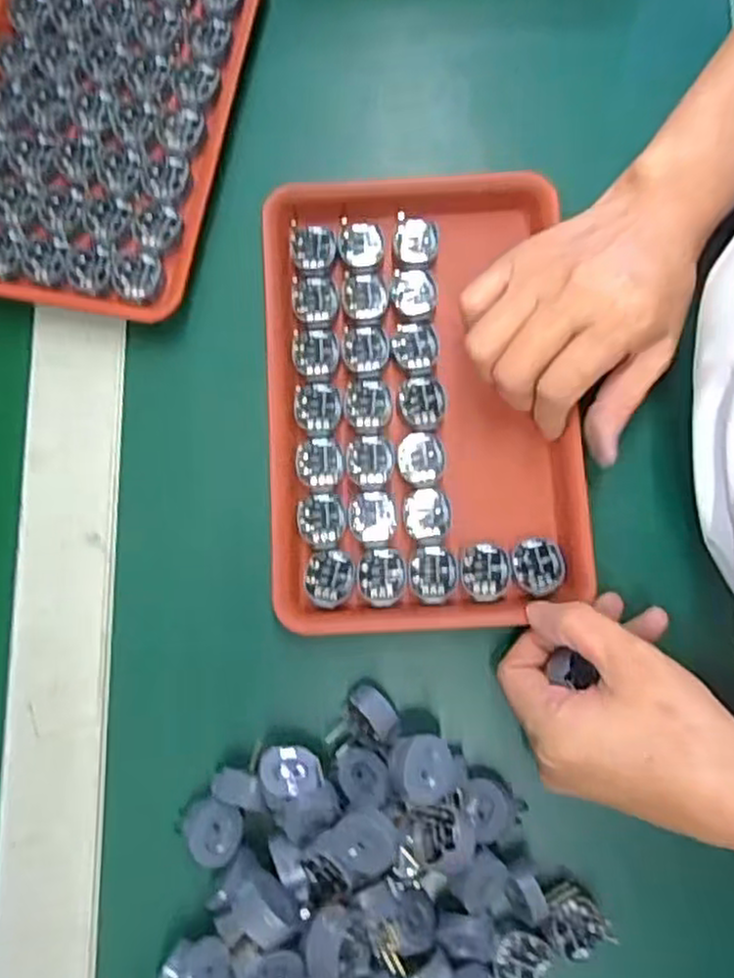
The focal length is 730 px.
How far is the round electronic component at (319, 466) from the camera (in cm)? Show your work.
Opposite edges: (319, 438), (319, 489)
Real size ~ 2.6 cm
Size in the image = 489 - 438 = 51 px
Depth = focal length * real size / size in the image = 730 * 2.6 / 51 = 37.2 cm
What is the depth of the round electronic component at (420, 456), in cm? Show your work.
Opposite edges: (420, 432), (420, 487)
Real size ~ 2.9 cm
Size in the image = 487 - 432 = 55 px
Depth = focal length * real size / size in the image = 730 * 2.9 / 55 = 38.5 cm
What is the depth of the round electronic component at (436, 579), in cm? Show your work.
Opposite edges: (433, 546), (433, 605)
Real size ~ 3.0 cm
Size in the image = 605 - 546 = 59 px
Depth = focal length * real size / size in the image = 730 * 3.0 / 59 = 37.1 cm
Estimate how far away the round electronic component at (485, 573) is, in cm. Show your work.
Opposite edges: (485, 542), (485, 603)
Real size ~ 3.0 cm
Size in the image = 603 - 542 = 61 px
Depth = focal length * real size / size in the image = 730 * 3.0 / 61 = 35.9 cm
